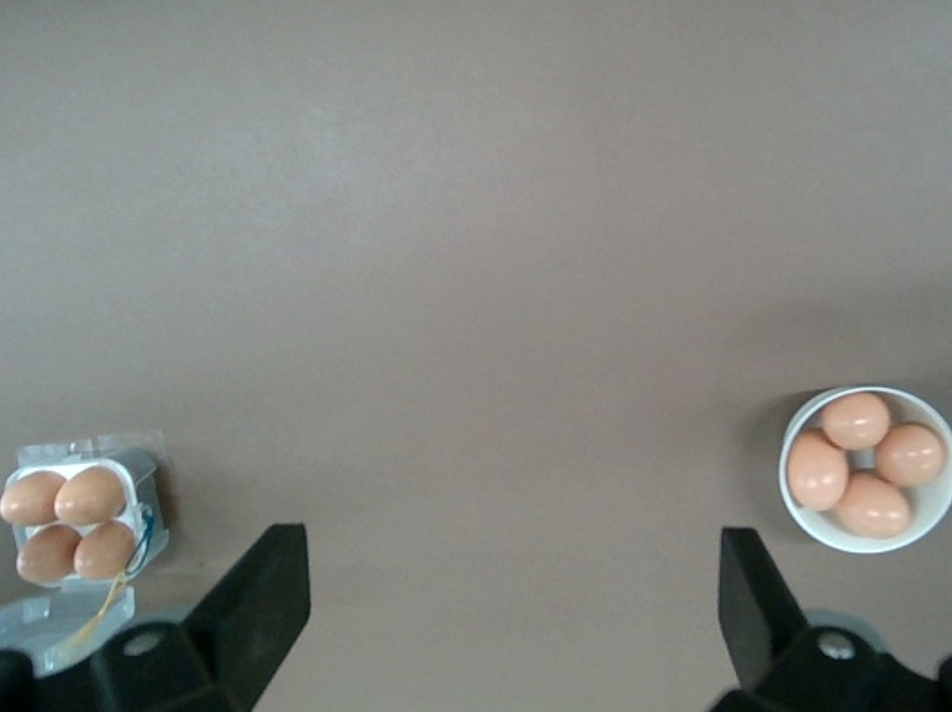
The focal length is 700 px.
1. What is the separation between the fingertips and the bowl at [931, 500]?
41.8cm
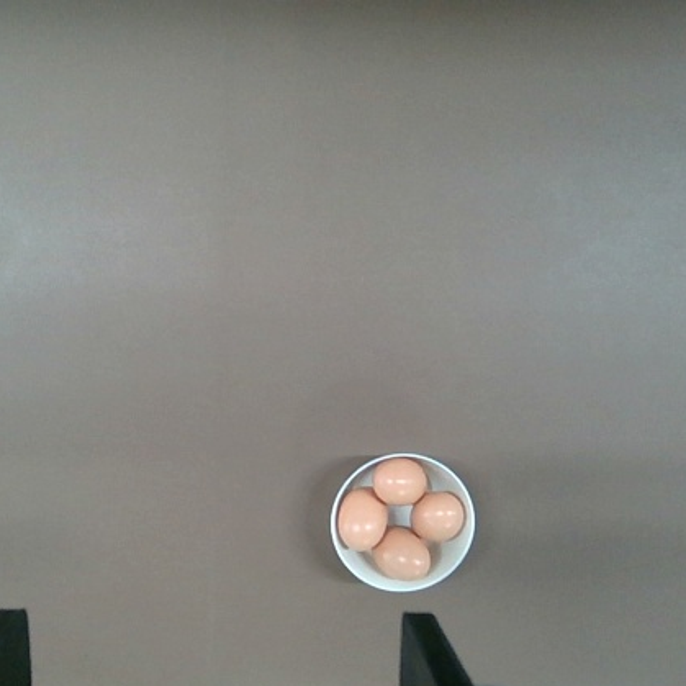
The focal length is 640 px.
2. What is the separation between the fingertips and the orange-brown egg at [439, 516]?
38.9cm
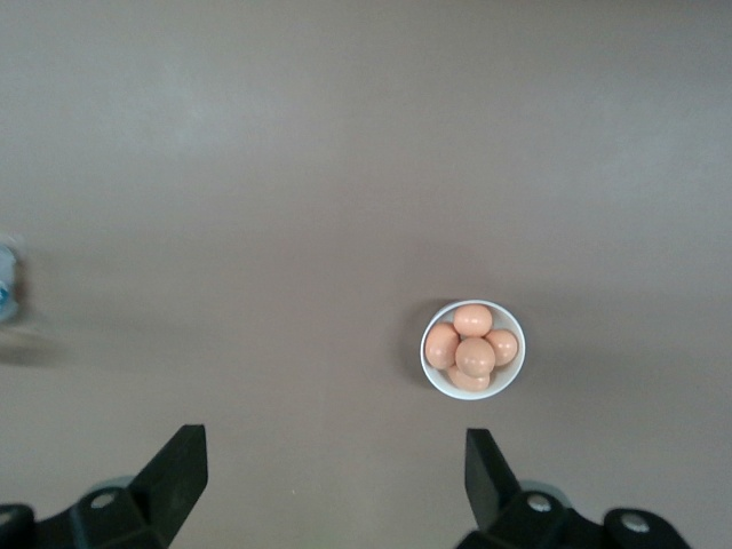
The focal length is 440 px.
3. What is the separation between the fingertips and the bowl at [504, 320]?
38.6cm
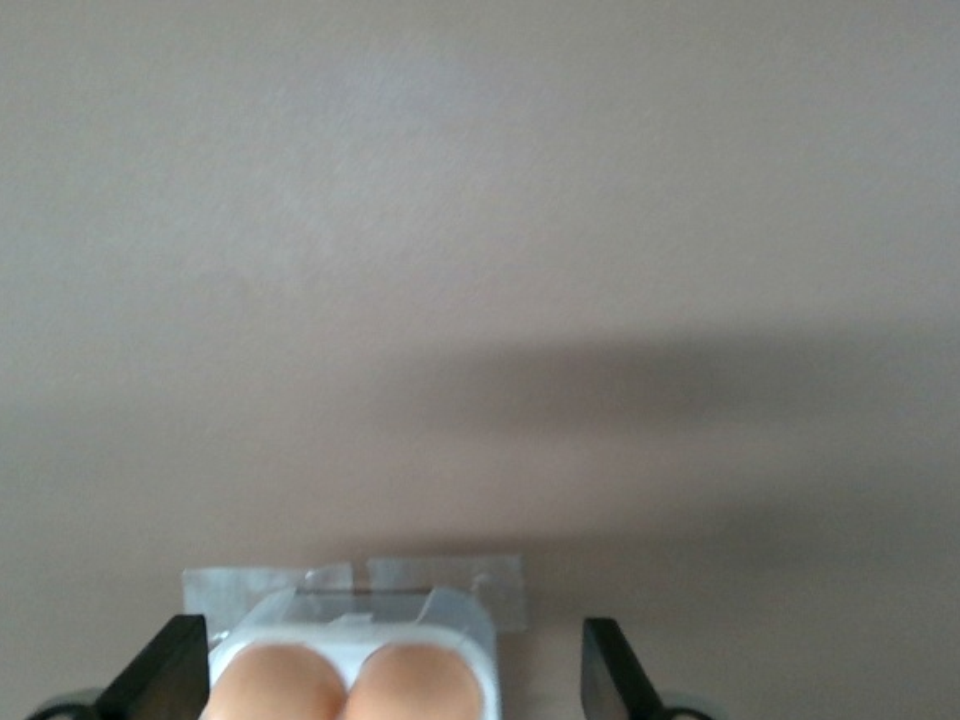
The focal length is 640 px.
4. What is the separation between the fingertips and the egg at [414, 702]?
3.8cm
